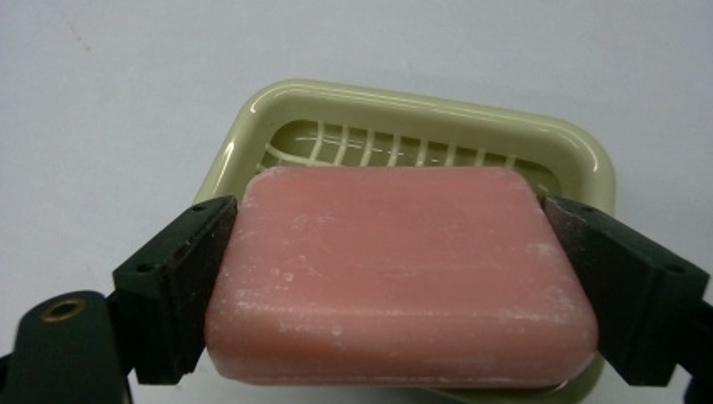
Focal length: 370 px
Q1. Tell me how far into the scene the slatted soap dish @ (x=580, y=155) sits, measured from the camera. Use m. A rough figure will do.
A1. 0.11 metres.

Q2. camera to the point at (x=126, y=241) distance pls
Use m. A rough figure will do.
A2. 0.15 metres.

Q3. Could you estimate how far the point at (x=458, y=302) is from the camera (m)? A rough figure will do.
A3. 0.06 metres.

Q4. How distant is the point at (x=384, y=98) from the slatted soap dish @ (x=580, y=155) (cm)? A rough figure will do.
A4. 6 centimetres.

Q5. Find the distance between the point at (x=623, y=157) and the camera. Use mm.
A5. 138 millimetres.

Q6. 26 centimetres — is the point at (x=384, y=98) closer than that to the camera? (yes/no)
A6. Yes.

